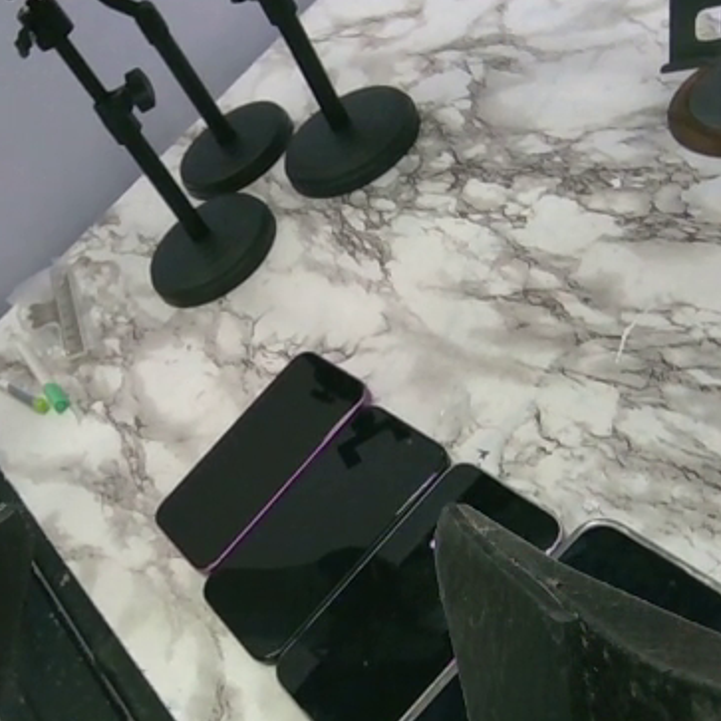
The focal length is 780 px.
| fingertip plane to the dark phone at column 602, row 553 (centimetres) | 9.1 |
